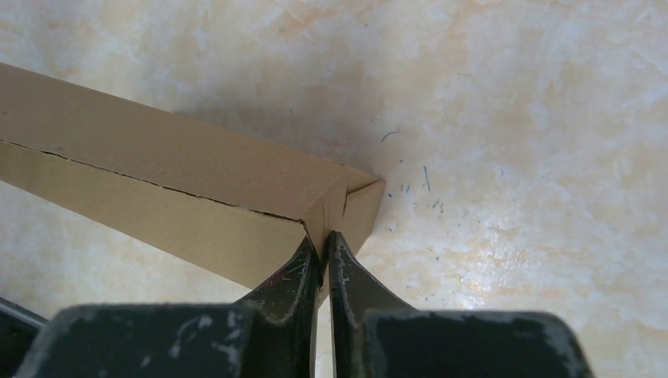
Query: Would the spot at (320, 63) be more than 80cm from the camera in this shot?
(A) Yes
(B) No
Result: B
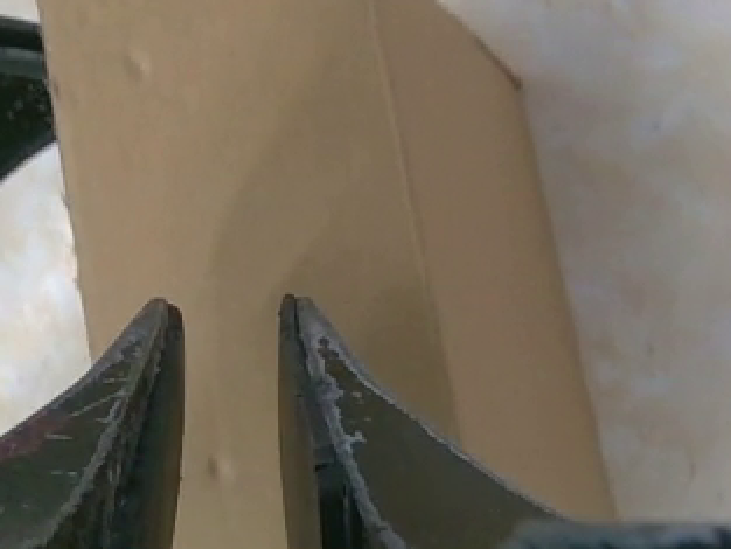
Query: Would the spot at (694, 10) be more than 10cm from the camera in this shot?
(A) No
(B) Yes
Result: B
